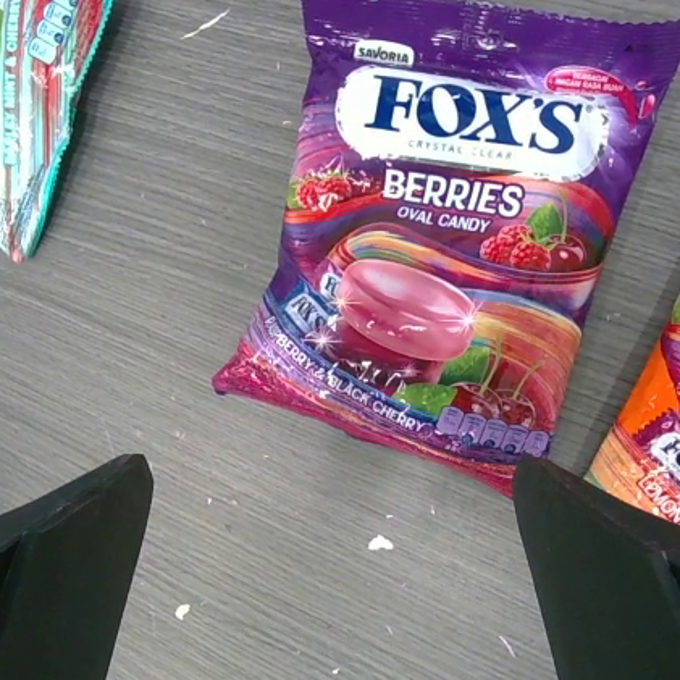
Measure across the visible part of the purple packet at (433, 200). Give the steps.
Real size: about 12.2 cm
Endpoints: (297, 155), (602, 258)
Size in pixels = sqrt((602 - 297)^2 + (258 - 155)^2) = 322 px
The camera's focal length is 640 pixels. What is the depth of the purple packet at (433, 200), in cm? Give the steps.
Depth = focal length * real size / size in pixels = 640 * 12.2 / 322 = 24.2 cm
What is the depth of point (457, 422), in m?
0.235
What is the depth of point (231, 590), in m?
0.295
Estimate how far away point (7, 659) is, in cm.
8.7
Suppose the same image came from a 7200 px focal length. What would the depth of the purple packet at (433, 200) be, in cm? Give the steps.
Depth = focal length * real size / size in pixels = 7200 * 12.2 / 322 = 272.8 cm
